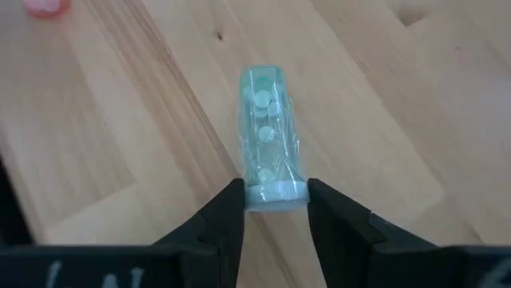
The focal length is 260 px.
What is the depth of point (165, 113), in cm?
13.7
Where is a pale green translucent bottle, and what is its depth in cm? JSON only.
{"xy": [274, 178], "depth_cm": 10.3}
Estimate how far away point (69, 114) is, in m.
0.13
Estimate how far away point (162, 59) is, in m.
0.14
